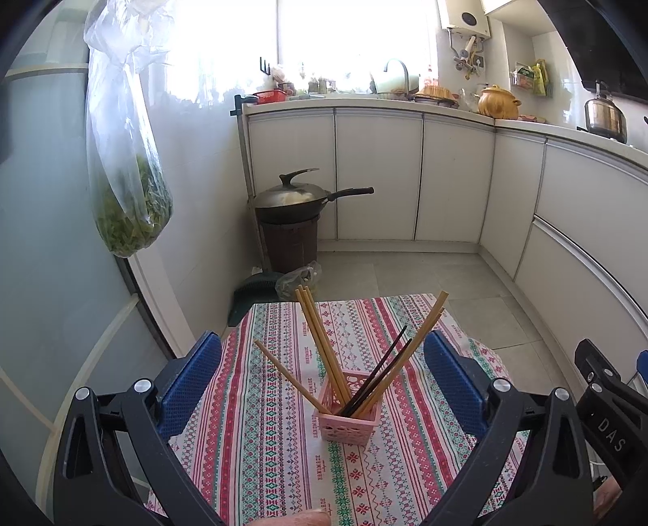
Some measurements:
Question: Judge whether the point at 359,92 lies more than 2600 mm away from the camera. Yes or no?
Answer: No

Question: Depth comparison between the point at 463,409 and the point at 180,110: which is farther?
Answer: point at 180,110

Question: Tell me the distance from the camera to the point at 412,86. Answer in mm. Just the number.
Answer: 1171

Question: the depth at the point at 335,349 in mm? Just the number.
Answer: 448

Question: What's the length of the vector from the point at 463,409 to the point at 251,419 in mm? Just the number.
Answer: 363

Question: From this vantage point, how far off is the point at 251,419 in mm? Just the number.
Answer: 328

Question: Camera distance of the point at 163,155 in mm? Just the number.
Answer: 473

